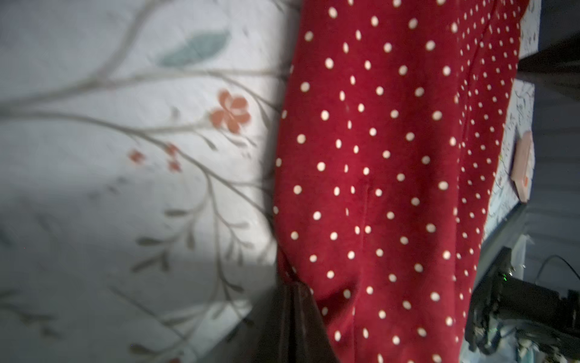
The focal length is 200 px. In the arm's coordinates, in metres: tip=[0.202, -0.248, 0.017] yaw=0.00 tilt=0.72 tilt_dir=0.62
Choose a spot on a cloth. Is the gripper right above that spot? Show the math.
Cloth: at (403, 71)
Spot straight below the gripper: (285, 292)
Offset right in the image ~ 0.060 m
Offset up in the image ~ 0.102 m
Image right, in the arm's axes = (cos(yaw), sin(yaw)) = (cos(0.00), sin(0.00)) = (1.000, 0.000)
Image up, in the arm's axes = (-sin(yaw), cos(yaw)) = (0.000, 1.000)
Move = offset right * image right + offset up * image up = 0.060 * (1.000, 0.000) + 0.102 * (0.000, 1.000) = (0.060, 0.102) m
Target = tip + move = (0.202, -0.248) + (0.060, 0.102) = (0.262, -0.146) m
Distance to move = sqrt(0.060**2 + 0.102**2) = 0.118 m
Lined up (within 0.02 m)? 0.118 >= 0.02, so no
